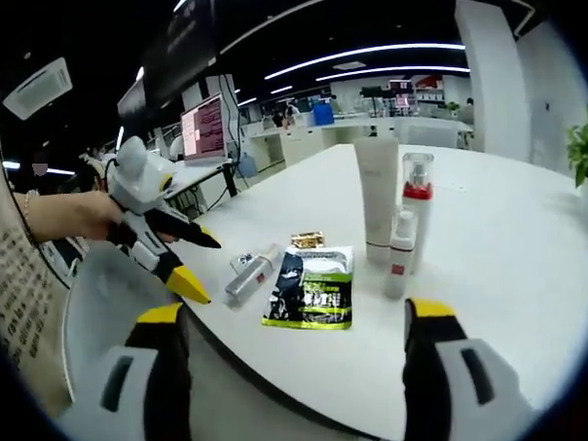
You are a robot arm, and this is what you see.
Work out how far the spot at 327,80 is from the spot at 266,319. [mm]
Answer: 6541
Which one is closer to the lens, the spot at 327,80 or the spot at 266,319, in this image?
Answer: spot at 266,319
Tell me the distance from the viewpoint to the spot at 251,203. [mm]
Answer: 612
